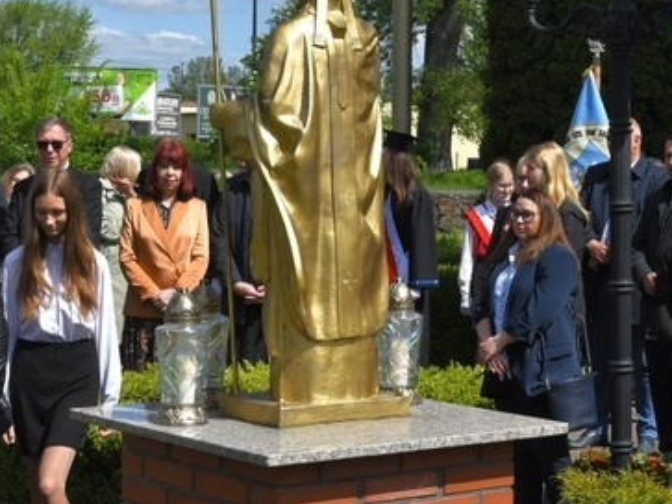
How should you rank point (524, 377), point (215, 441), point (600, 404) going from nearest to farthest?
1. point (215, 441)
2. point (524, 377)
3. point (600, 404)

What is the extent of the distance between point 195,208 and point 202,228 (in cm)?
13

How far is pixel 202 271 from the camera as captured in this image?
32.1 feet

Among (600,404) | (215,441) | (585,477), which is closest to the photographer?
(215,441)

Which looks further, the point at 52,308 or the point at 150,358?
the point at 150,358

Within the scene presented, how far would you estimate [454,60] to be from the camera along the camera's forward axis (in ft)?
115

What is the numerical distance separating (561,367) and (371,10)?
92.6 feet

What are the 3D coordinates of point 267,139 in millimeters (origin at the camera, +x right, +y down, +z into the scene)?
(-208, -339, 4901)

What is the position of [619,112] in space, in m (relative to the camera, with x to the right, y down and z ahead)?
(1.42, -0.70, 8.09)

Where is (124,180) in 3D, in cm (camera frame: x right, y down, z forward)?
(-136, -46, 1047)

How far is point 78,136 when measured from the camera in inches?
1213

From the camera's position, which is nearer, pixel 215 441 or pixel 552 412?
pixel 215 441

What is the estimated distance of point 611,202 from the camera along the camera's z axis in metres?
8.18

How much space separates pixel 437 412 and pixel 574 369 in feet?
8.56

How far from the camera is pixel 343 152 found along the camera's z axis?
16.3 feet

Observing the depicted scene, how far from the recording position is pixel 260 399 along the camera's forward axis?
197 inches

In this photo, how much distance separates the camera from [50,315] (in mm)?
6685

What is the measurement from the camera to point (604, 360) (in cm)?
1013

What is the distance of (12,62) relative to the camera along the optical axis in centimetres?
3432

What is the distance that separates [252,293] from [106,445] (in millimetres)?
1969

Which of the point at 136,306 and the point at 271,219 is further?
the point at 136,306

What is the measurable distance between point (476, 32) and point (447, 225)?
7.33 metres

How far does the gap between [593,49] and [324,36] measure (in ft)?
31.8
